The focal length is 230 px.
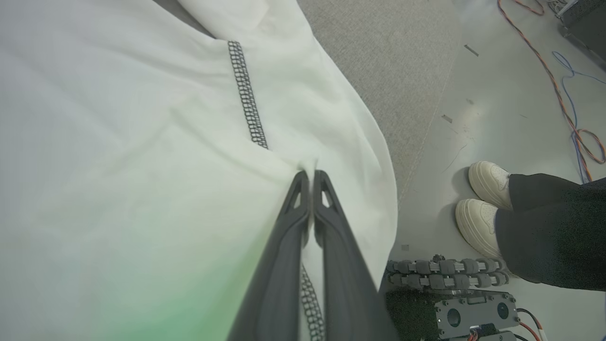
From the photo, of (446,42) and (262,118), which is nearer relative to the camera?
(262,118)

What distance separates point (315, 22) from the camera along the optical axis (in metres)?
0.193

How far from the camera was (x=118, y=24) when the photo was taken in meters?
0.133

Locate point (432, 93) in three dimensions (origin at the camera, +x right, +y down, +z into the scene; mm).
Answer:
(132, -69, 234)

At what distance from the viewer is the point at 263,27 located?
0.531 ft

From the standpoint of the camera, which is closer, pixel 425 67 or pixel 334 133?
pixel 334 133

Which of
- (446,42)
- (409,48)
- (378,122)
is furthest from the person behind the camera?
(446,42)

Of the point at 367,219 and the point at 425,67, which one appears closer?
the point at 367,219

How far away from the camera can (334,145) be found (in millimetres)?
161

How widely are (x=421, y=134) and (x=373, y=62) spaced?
0.260ft

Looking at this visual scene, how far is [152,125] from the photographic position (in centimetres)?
12.9

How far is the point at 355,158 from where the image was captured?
0.165m

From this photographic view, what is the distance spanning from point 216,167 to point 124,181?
0.046 meters

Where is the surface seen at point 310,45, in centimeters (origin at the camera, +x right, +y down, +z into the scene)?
(0.6, -8.3, 16.5)

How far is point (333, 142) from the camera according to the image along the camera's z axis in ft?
0.526

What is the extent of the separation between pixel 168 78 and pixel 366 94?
0.467ft

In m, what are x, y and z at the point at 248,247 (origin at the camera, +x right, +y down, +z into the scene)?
(-0.029, 0.047, 0.126)

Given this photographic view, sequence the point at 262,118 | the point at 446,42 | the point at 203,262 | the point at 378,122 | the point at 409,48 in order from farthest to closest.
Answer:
1. the point at 446,42
2. the point at 409,48
3. the point at 378,122
4. the point at 262,118
5. the point at 203,262

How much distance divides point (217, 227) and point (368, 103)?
5.68 inches

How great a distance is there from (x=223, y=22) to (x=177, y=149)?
0.091 m

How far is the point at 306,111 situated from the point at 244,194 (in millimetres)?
68

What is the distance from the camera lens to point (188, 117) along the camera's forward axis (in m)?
0.137

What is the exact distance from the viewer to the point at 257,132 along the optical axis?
14.6cm
